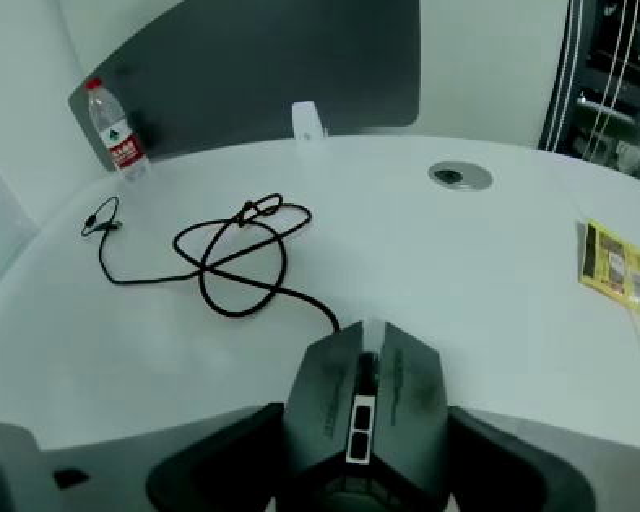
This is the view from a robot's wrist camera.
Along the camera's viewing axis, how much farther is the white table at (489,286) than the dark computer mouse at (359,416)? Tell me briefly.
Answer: I'd say 1.6in.
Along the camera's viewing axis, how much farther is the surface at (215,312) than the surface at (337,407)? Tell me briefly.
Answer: I'd say 3.0in.
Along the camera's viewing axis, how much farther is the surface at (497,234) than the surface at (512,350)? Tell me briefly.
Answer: I'd say 2.3in.
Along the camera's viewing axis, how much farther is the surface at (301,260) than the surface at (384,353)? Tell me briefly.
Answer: I'd say 2.9in.
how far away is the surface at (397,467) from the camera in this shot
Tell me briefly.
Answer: Estimated at 2.3in.
